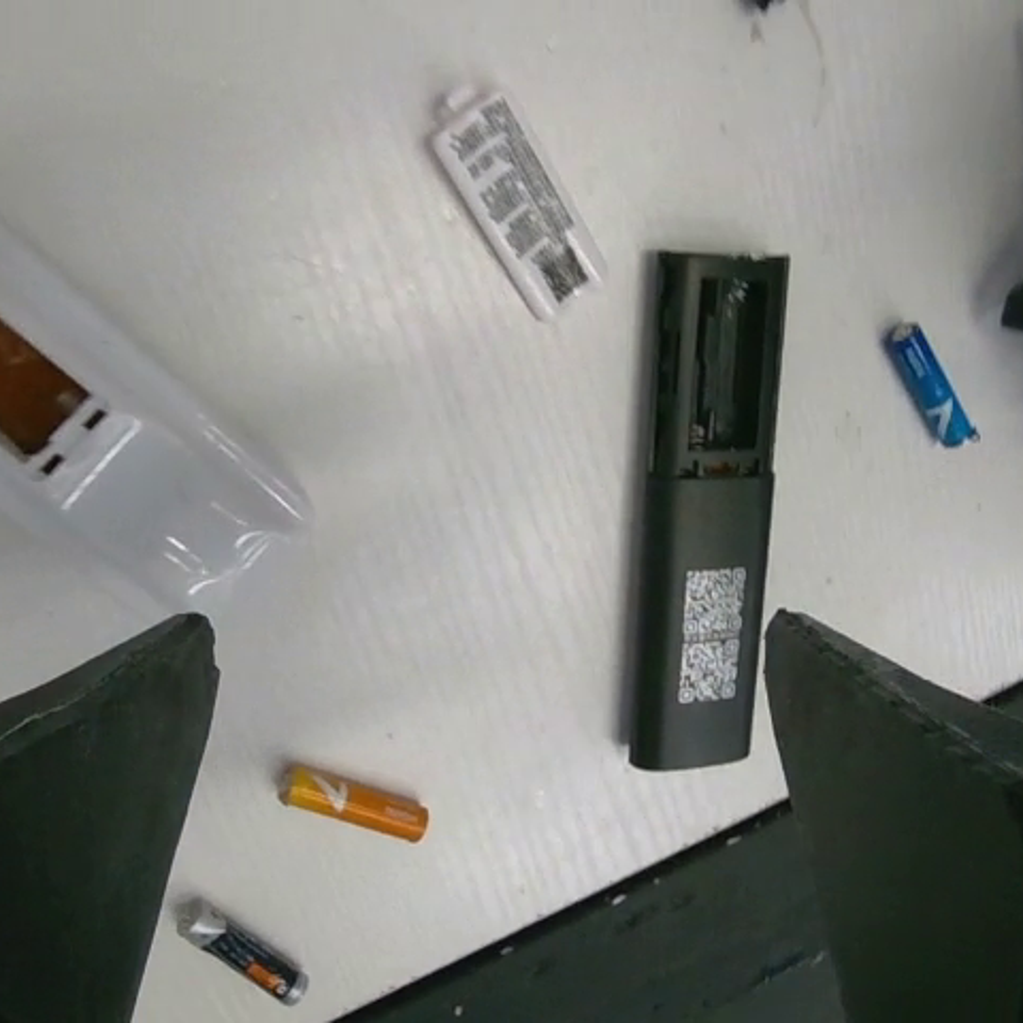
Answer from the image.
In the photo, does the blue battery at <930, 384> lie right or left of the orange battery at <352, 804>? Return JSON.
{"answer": "right"}
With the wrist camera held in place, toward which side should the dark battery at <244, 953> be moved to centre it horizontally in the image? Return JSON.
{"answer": "right"}
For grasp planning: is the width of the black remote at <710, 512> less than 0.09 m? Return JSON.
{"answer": true}
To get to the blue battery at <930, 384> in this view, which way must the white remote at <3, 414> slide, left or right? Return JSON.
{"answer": "right"}
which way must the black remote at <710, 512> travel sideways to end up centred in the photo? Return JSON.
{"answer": "left"}
